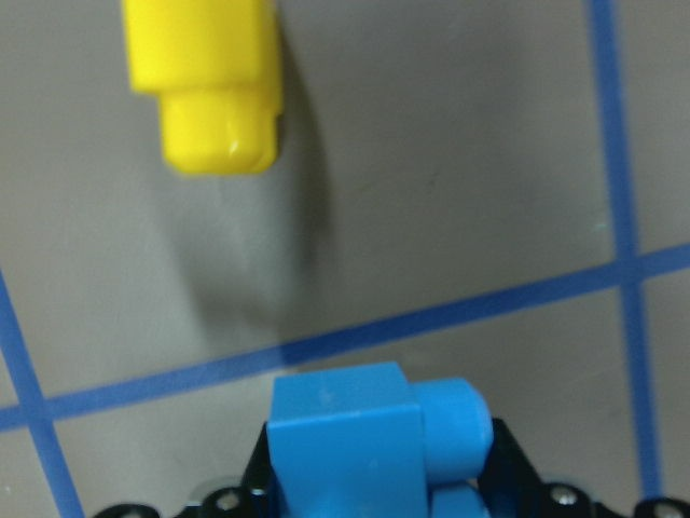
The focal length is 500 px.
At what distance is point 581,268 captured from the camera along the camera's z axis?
217 mm

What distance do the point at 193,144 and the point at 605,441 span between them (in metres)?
0.223

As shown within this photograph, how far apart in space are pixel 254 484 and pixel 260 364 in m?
0.101

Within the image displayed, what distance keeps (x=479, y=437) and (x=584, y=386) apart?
0.376 ft

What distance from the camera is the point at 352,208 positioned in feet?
0.692

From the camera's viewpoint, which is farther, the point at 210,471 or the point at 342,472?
the point at 210,471

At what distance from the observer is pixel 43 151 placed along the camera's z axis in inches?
7.97

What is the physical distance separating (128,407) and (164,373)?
0.023 metres

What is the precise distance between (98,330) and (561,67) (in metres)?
0.224

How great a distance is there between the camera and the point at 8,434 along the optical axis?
220 millimetres

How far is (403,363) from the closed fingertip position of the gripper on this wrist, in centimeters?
6.3

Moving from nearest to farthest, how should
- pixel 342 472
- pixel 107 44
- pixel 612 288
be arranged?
1. pixel 342 472
2. pixel 107 44
3. pixel 612 288

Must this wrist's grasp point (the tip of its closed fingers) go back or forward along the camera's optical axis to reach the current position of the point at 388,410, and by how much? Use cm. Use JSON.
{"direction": "back", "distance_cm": 2.9}

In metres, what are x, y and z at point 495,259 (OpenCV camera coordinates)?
(0.063, 0.001, 0.215)

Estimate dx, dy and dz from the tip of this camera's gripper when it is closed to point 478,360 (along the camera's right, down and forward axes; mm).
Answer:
(45, -13, 62)

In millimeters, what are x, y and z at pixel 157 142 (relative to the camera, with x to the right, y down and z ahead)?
(-78, -47, 204)

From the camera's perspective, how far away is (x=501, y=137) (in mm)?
208

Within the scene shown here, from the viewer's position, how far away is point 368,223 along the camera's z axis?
0.212 m

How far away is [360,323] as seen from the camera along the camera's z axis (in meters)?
0.218

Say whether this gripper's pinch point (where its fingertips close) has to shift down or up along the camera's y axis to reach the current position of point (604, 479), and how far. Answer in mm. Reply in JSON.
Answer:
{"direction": "down", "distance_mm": 47}

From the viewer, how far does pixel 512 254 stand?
0.706 ft

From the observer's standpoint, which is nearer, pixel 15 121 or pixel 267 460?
pixel 267 460

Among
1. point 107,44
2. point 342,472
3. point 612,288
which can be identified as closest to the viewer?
point 342,472

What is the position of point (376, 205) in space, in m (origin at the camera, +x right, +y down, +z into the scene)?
(0.011, -0.022, 0.211)

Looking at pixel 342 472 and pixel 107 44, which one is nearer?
pixel 342 472

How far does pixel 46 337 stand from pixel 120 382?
37 millimetres

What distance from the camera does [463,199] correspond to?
21.1 centimetres
